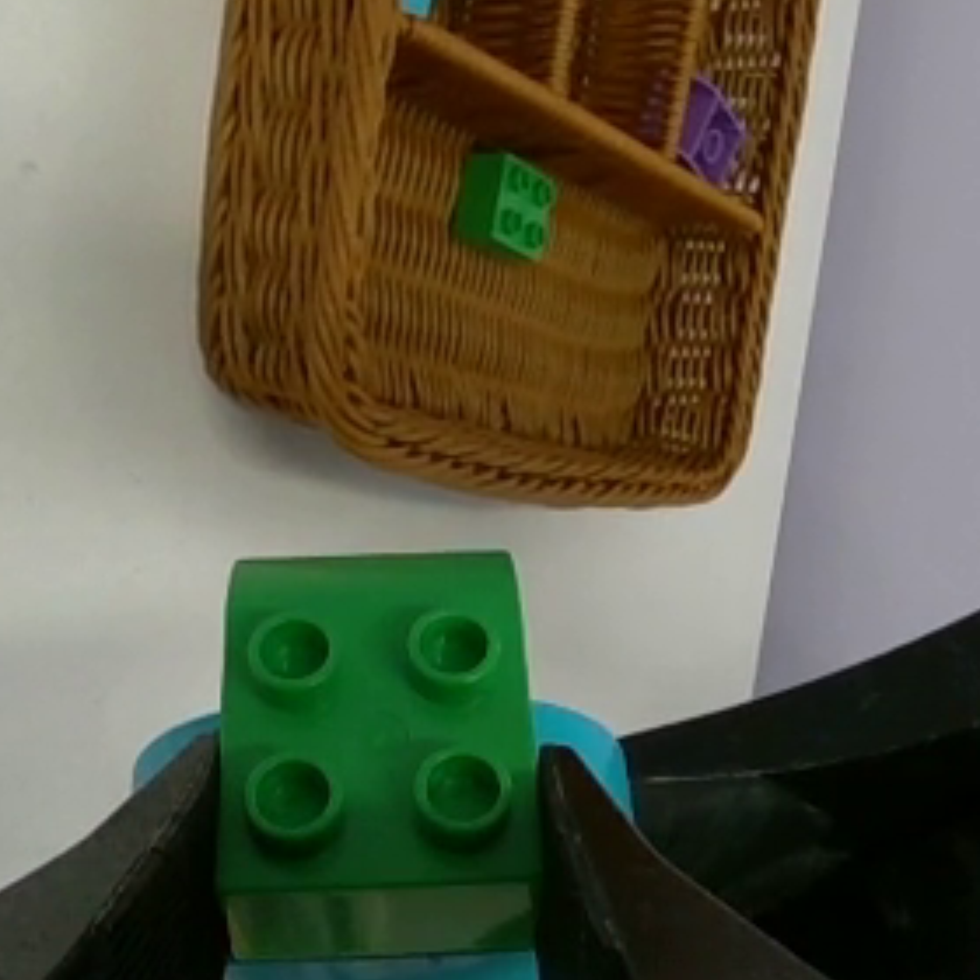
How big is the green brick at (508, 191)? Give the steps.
Physical size ~ 3.5 cm
Edge pixels: (497, 252), (516, 156)
Size in the image = sqrt((516 - 497)**2 + (252 - 156)**2) = 98 px
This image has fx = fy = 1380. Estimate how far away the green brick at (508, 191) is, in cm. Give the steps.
Distance = focal length * physical size / size in the image = 1380 * 3.5 / 98 = 49.3 cm
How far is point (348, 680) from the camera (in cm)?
14.1
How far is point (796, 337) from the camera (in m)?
0.793
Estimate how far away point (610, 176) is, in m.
0.536
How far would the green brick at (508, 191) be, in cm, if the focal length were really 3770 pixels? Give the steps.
Distance = focal length * physical size / size in the image = 3770 * 3.5 / 98 = 134.6 cm
